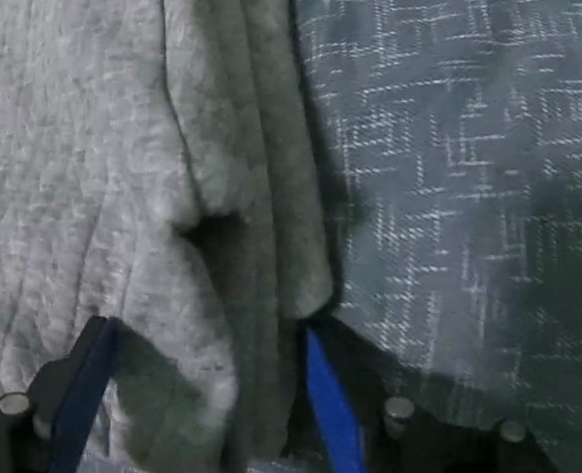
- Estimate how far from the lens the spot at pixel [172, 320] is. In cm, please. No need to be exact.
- roughly 9 cm
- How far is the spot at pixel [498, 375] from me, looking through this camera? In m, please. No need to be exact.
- roughly 0.10 m
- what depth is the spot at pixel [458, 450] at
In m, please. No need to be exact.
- roughly 0.07 m
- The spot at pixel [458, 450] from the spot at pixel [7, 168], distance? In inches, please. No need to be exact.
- roughly 6 in
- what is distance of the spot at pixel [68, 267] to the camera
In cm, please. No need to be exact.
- roughly 11 cm
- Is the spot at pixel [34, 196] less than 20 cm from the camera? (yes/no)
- yes
